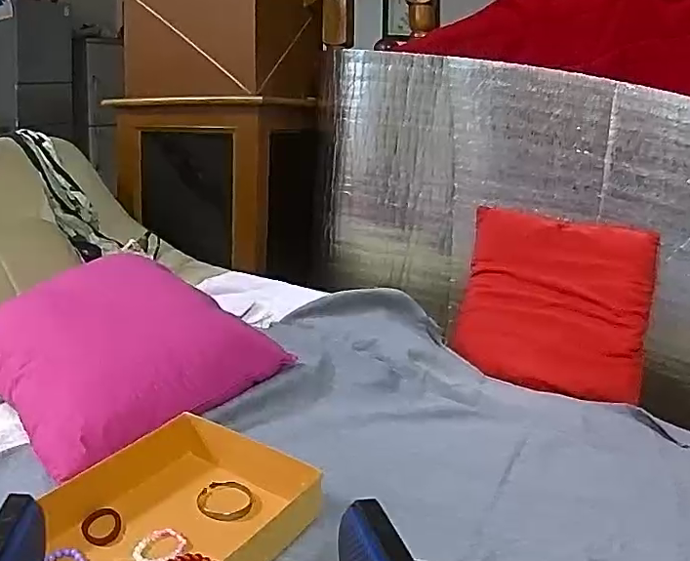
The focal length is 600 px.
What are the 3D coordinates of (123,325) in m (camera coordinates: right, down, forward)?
(-0.308, 0.061, 0.796)

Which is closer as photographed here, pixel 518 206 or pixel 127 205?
pixel 518 206

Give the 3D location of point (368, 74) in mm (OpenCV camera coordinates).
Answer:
(73, -480, 1355)

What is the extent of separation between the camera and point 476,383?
1024 millimetres

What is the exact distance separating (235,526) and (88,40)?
524.7cm

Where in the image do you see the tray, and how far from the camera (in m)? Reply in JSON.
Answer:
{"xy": [177, 461], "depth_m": 0.691}

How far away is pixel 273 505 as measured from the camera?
635 millimetres

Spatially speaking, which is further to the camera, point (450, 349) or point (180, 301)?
point (450, 349)

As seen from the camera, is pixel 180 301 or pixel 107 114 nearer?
pixel 180 301

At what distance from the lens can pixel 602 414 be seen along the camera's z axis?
963mm

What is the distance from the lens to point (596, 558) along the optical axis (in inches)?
23.44

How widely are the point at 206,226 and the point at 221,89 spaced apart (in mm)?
333

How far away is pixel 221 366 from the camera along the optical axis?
821 mm

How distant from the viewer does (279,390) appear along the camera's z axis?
2.892 ft

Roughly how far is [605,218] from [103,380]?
1.064m

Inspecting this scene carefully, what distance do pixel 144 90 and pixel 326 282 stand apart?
672mm

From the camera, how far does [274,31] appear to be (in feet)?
4.288

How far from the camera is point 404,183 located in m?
1.407
